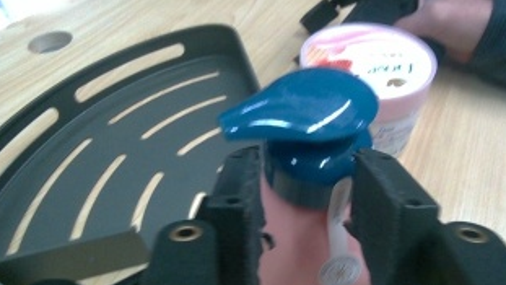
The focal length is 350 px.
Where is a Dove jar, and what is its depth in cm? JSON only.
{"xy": [371, 49], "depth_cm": 25.9}
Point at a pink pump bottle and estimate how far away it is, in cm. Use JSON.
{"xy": [300, 276], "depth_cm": 14.7}
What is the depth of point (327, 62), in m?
0.251
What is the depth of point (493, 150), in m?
0.289
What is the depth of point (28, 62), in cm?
38.8
